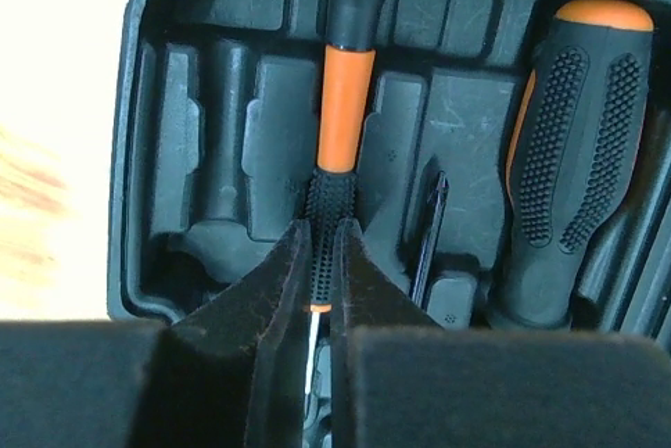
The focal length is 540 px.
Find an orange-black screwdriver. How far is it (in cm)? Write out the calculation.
Location: (581, 115)
Endpoints: (510, 151), (628, 180)
Size in the image = √((628 − 510)² + (180 − 151)²) = 122 px
Real size ≈ 2.6 cm
Distance from the camera = focal length × real size ÷ size in the image = 540 × 2.6 ÷ 122 = 11.5 cm
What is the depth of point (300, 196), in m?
0.128
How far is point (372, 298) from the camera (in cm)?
8.9
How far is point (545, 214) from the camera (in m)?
0.120
